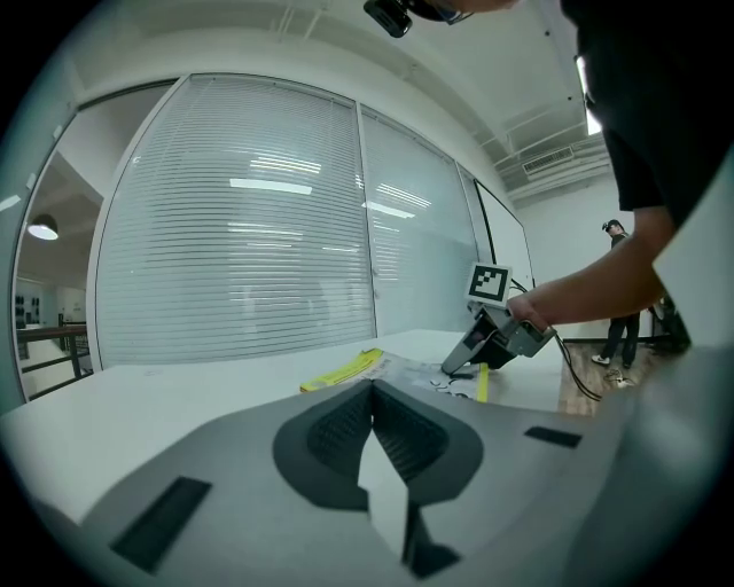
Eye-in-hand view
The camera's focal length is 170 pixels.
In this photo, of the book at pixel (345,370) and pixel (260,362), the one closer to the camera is the book at pixel (345,370).
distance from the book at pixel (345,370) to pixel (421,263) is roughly 76.2 centimetres
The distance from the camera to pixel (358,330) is 69.1 centimetres.
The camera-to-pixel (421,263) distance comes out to 92.8 centimetres.
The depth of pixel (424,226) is 98.5 centimetres.
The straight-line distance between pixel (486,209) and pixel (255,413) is 117.9 centimetres.
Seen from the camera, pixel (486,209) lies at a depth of 82.1 centimetres.
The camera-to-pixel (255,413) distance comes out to 6.0 centimetres.
